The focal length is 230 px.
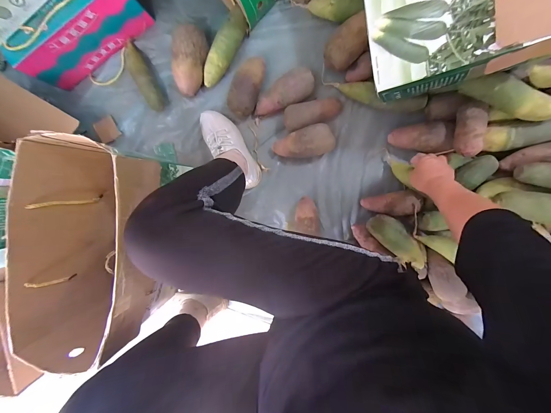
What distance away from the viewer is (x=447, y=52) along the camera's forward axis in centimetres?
39.5

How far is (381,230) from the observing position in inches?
23.07

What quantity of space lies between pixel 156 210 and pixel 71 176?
0.905 feet

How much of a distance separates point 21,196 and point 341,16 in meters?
0.767

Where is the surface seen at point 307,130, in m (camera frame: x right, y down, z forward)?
(0.082, -0.194, 0.595)

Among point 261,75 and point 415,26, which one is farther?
point 261,75

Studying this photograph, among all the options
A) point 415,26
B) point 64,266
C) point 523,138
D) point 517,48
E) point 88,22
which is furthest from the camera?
point 88,22

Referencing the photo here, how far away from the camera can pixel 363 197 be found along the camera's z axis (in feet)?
2.177

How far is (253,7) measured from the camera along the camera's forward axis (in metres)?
0.570

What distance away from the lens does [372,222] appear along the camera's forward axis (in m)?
0.586

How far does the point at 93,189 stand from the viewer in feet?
1.584

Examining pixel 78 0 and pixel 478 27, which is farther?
pixel 78 0

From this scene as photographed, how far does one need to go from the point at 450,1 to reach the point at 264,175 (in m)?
0.499

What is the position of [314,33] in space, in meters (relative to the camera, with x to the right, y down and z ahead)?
(0.108, -0.477, 0.643)

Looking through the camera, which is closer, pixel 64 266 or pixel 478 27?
pixel 478 27

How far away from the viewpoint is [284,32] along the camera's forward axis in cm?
65.2

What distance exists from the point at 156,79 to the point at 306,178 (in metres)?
0.511

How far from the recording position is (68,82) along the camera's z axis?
27.14 inches

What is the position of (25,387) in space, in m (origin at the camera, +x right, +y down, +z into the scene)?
(-0.584, 0.424, 0.543)

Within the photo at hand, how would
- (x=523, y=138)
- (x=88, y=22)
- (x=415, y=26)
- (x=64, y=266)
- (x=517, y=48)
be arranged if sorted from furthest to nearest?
(x=88, y=22), (x=523, y=138), (x=64, y=266), (x=415, y=26), (x=517, y=48)

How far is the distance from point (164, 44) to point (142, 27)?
0.075m

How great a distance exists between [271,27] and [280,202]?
490 millimetres

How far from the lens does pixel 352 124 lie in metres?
0.647
